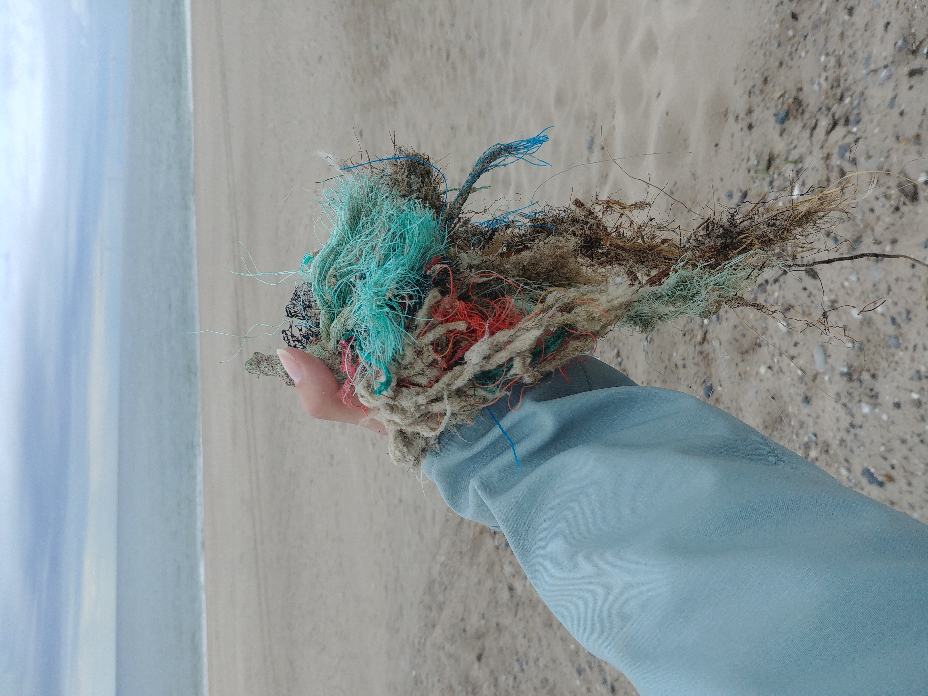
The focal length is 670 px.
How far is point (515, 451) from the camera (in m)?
0.332
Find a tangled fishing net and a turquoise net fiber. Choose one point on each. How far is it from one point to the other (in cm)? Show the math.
Tangled fishing net: pixel (501, 285), depth ≈ 35.5 cm
Turquoise net fiber: pixel (372, 269), depth ≈ 33.4 cm
Offset in the image plane ≈ 6.6 cm
Depth offset = 35.5 - 33.4 = 2.1 cm
Total distance = √(offset in the image plane² + depth offset²) = √(6.6² + 2.1²) = 6.9 cm
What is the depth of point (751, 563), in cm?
25.0
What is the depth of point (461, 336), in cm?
33.4
